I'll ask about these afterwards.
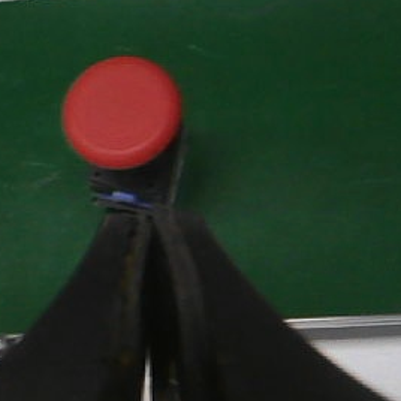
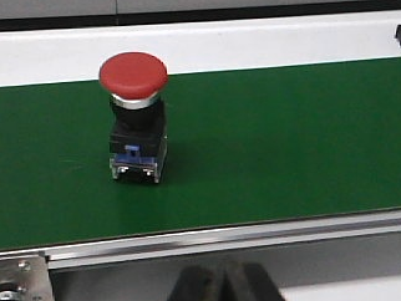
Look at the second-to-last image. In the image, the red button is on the left.
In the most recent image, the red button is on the left.
